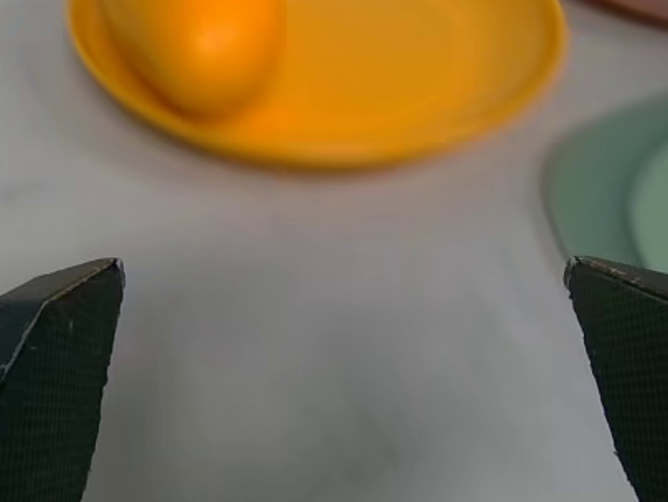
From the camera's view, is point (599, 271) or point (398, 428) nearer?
point (599, 271)

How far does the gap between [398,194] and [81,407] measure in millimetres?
150

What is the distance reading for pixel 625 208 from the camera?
0.216 meters

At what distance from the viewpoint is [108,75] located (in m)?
0.219

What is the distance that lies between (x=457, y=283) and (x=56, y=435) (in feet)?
0.463

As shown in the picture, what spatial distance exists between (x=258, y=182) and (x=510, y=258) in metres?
0.083

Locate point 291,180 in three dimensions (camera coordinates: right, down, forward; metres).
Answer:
(-0.014, -0.023, 0.215)

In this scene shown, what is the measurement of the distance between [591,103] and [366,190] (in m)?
0.104

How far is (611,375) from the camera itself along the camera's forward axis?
9.4 centimetres

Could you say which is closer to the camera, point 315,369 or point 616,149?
point 315,369

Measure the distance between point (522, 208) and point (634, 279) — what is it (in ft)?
0.435

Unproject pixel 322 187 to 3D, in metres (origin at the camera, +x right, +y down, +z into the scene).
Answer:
(-0.004, -0.021, 0.215)

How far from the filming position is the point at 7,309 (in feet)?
0.241

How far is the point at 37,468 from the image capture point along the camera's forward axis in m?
0.069

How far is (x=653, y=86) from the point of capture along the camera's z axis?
0.268 m

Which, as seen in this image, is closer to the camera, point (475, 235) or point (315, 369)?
point (315, 369)

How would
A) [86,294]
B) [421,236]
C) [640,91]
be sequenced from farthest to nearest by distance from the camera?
1. [640,91]
2. [421,236]
3. [86,294]

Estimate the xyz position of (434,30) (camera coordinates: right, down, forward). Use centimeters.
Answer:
(4.3, -9.5, 27.9)

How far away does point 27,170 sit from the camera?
20.6 centimetres

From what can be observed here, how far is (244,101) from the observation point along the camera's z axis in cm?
21.6

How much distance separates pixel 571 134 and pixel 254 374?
0.496 ft

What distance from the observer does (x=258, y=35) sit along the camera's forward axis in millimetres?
205

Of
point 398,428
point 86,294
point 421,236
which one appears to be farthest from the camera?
point 421,236
